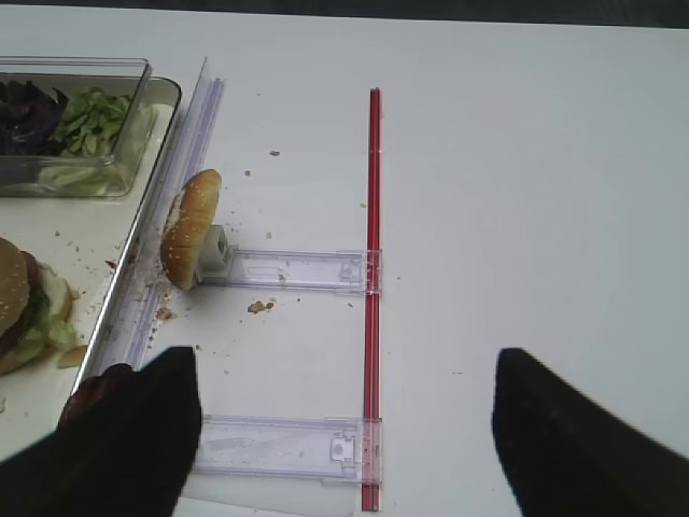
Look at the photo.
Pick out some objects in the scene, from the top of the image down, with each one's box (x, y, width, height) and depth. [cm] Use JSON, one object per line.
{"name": "clear plastic container", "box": [0, 57, 155, 140], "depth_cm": 46.8}
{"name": "clear plastic rail", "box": [72, 60, 153, 331], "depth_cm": 37.6}
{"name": "white tray", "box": [0, 79, 181, 381], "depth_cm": 42.3}
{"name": "green lettuce", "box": [52, 87, 79, 70], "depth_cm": 46.6}
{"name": "red rod", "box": [362, 88, 20, 424], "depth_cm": 31.5}
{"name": "sesame seed bun", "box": [160, 169, 62, 121], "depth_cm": 33.9}
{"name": "burger", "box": [0, 238, 76, 137], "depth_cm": 36.0}
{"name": "sesame seed bun", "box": [0, 238, 29, 97], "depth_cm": 33.7}
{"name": "clear plastic rail", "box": [200, 249, 180, 46], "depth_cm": 41.1}
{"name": "sesame seed bun", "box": [0, 352, 26, 24], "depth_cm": 34.5}
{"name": "clear plastic rail", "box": [194, 416, 187, 68], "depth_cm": 32.9}

